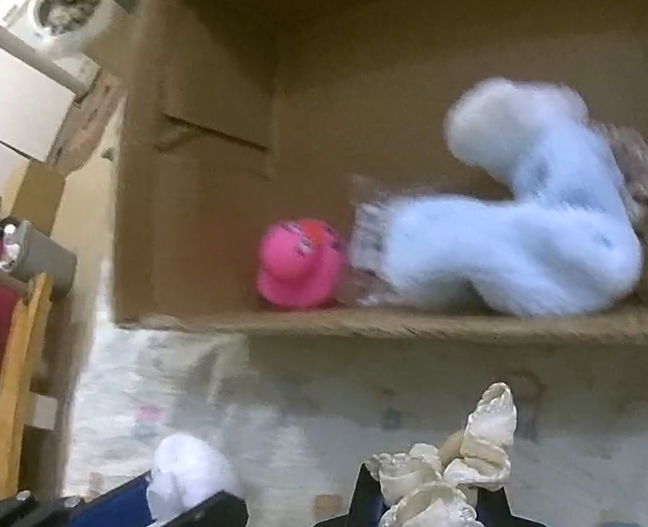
Give the depth of point (126, 371) relative to the camera. Measure in centimetres. Format: JSON Answer: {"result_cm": 31.3}
Is point (426, 284) further back in the scene than point (49, 272)? Format: JSON Answer: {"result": false}
Between point (641, 146) and point (353, 295), which is at greater depth? Format: JSON Answer: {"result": "point (353, 295)"}
depth from camera for point (415, 235)
Measure in centimetres. Format: JSON Answer: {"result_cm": 14.7}
How much distance lies between point (126, 371) and point (584, 483), point to point? Measure in centimetres. Format: JSON Answer: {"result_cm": 27.8}
How far is it from point (49, 272) over to point (426, 284)? Measure in centimetres. Format: JSON Answer: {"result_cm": 165.7}
